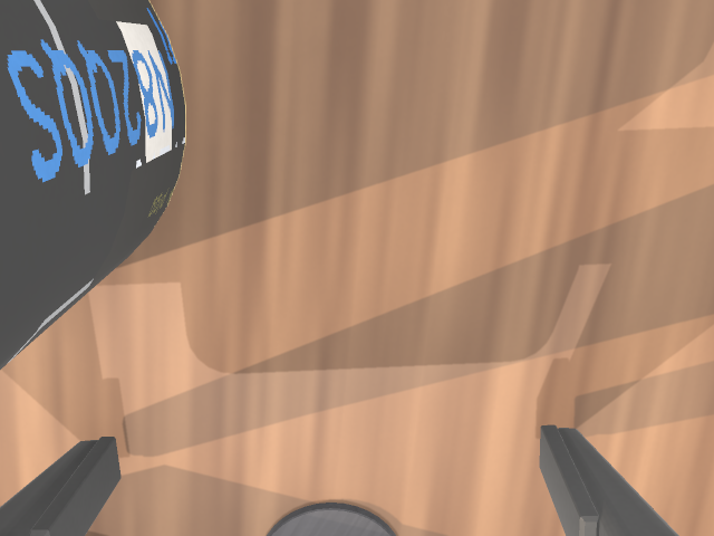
Work out how far the surface at <656, 202> is from the camera's viewpoint. Tell me briefly.
Approximately 4.1 inches.
Looking at this photo, what's the depth of the surface at <609, 441>? Tell me briefly.
4.6 inches.
How far is the surface at <423, 85> from where the picture was taken? Answer in a sentence.
Its depth is about 4.0 inches.
How far is the surface at <619, 382> from where the picture was taken? Answer in a sentence.
Its depth is about 4.5 inches.
